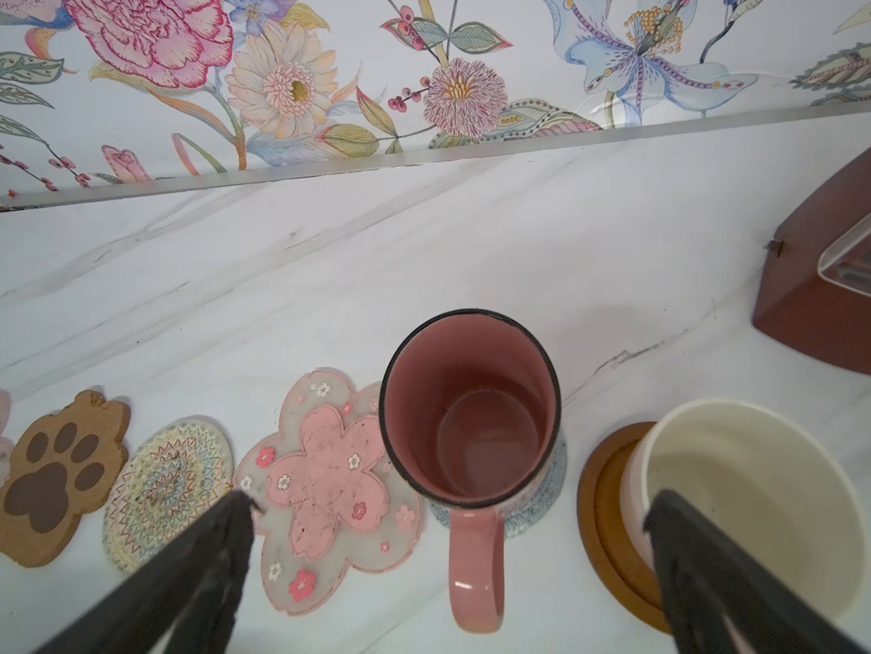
- How far is the pink mug near (470, 404) beyond where the jaws currently end, along the gripper axis?
- 16.7 cm
- Is the grey-blue coaster near (539, 508) beyond where the jaws end up after a 20 cm advance along their pointing direction? Return a boolean.
- false
- Is the grey-blue coaster near (539, 508) left or right of the gripper, and by how much?
- 6.5 cm to the right
- How far do the fingertips need to slide left or right to match up with the pink mug near (470, 404)?
- 2.2 cm to the right
